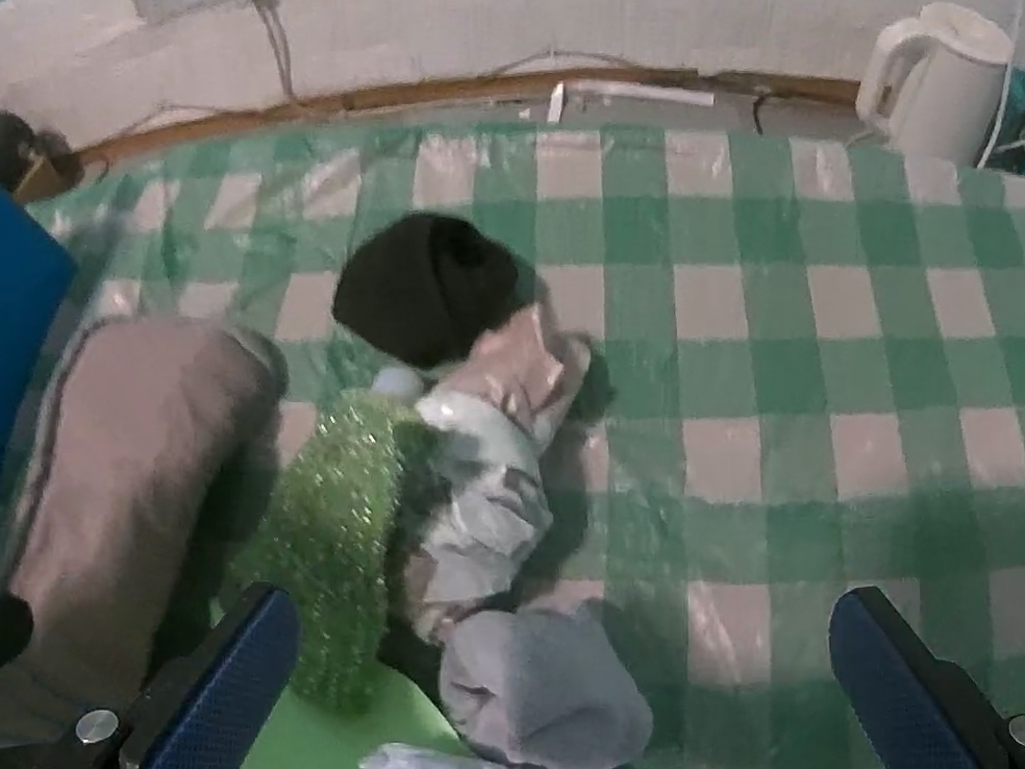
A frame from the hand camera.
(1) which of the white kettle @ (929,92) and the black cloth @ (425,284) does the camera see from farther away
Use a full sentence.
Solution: Comparing the black cloth @ (425,284) and the white kettle @ (929,92), the more distant object is the white kettle.
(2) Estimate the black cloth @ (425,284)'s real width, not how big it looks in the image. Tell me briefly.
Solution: Edge to edge, the black cloth @ (425,284) spans 5.8 cm.
